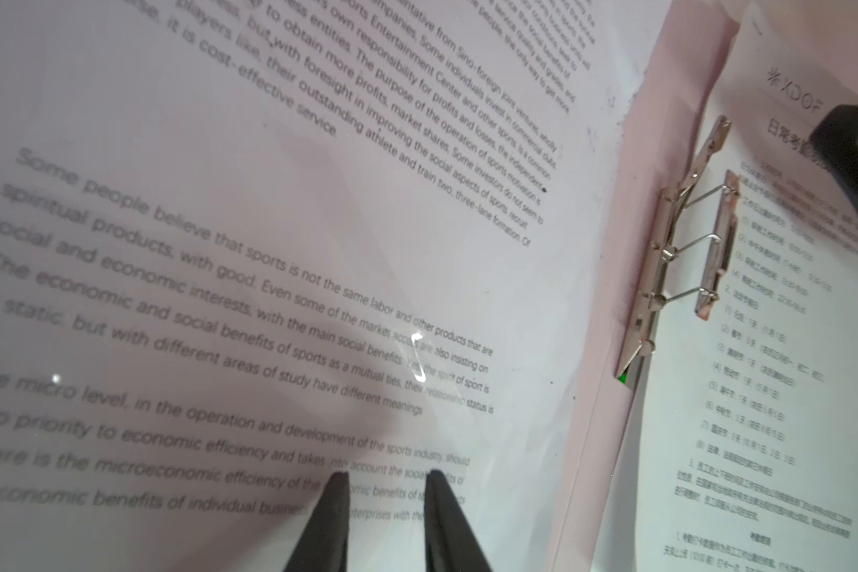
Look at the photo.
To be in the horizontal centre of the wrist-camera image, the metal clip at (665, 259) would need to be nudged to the left.
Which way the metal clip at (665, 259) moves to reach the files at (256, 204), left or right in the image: left.
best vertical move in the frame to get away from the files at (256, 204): down
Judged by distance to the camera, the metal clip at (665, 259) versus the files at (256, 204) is farther.
